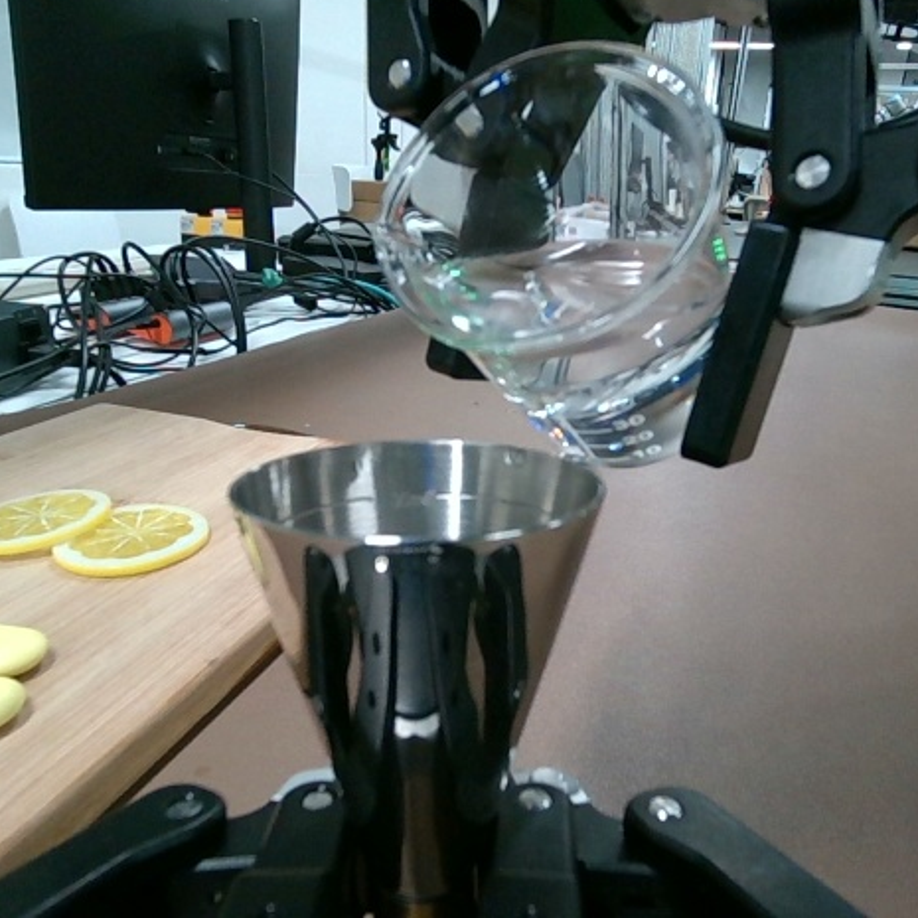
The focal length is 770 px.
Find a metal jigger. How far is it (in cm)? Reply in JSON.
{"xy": [415, 561], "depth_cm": 8.1}
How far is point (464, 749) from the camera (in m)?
0.093
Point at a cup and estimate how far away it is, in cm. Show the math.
Position in the image: (547, 235)
Edge pixels: (508, 398), (615, 46)
Size in the image = √((615 − 508)² + (398 − 46)²) = 368 px
True size ≈ 6.6 cm
Distance from the camera = focal length × true size ÷ size in the image = 770 × 6.6 ÷ 368 = 13.8 cm
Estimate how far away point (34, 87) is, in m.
0.751
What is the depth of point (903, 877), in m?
0.200
